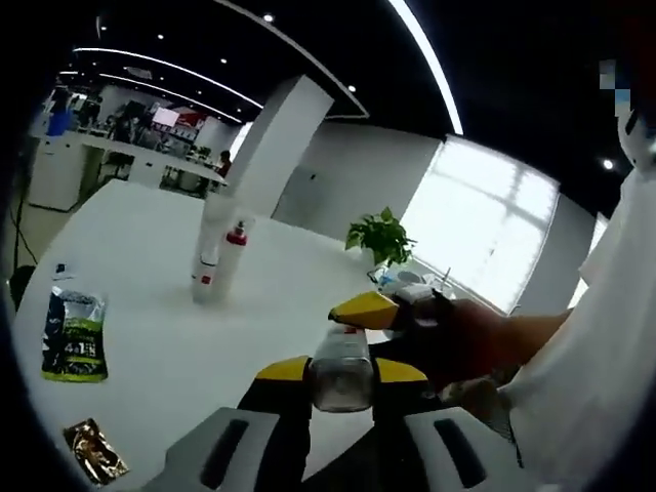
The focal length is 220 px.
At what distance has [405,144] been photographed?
102.62 inches

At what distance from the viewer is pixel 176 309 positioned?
0.272 metres

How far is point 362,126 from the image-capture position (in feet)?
9.937

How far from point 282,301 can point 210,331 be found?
211 millimetres

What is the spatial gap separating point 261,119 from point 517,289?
3751 millimetres

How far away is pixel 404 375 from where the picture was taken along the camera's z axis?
0.083 meters

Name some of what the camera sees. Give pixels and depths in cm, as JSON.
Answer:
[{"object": "counter", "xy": [154, 308], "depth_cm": 23.9}, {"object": "bottles", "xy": [221, 264], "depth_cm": 34.2}]

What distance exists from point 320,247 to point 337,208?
1.934 meters

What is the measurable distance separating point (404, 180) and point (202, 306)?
2.731 metres

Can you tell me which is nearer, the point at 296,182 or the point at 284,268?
the point at 284,268

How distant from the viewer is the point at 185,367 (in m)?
0.195

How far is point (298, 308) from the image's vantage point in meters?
0.492

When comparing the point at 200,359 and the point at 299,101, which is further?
the point at 299,101

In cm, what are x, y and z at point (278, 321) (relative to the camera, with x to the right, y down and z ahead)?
(-11.7, 12.0, 40.2)

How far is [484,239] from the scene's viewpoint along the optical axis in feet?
6.553

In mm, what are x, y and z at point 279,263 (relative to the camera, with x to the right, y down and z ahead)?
(-191, 13, 687)

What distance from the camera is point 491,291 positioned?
74.51 inches
